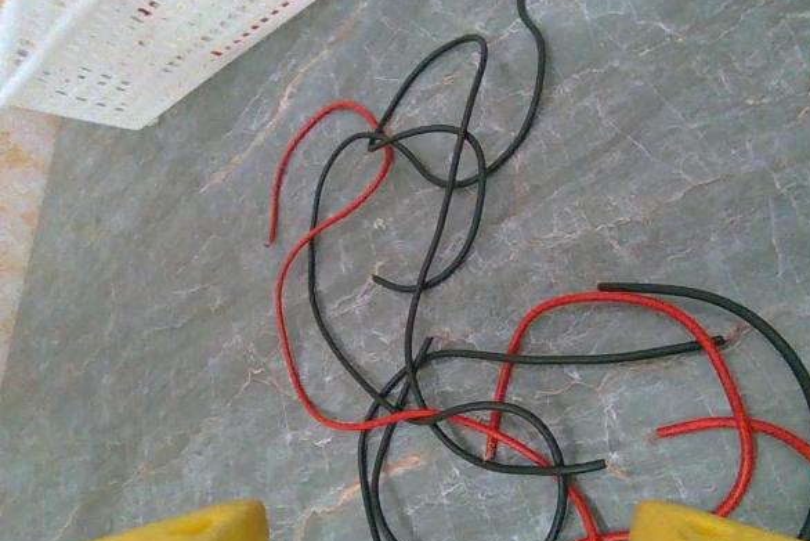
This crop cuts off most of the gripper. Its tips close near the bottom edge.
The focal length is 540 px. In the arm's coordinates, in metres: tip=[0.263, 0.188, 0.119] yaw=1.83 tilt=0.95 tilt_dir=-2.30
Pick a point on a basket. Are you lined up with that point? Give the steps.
Basket: pixel (100, 58)
Going straight down, the gripper lands at: (645, 508)
Gap right in the image ≈ -0.302 m
Gap up in the image ≈ 0.280 m
Image right, in the arm's axes = (cos(yaw), sin(yaw)) = (cos(1.83), sin(1.83)) = (-0.256, 0.967)
Image up, in the arm's axes = (-sin(yaw), cos(yaw)) = (-0.967, -0.256)
Move = gap right * image right + gap up * image up = -0.302 * (-0.256, 0.967) + 0.280 * (-0.967, -0.256) = (-0.193, -0.364) m
Goal = tip + move = (0.263, 0.188) + (-0.193, -0.364) = (0.070, -0.176) m
Distance to move = sqrt((-0.193)^2 + (-0.364)^2) = 0.412 m
Lined up (within 0.02 m)? 0.412 >= 0.02, so no
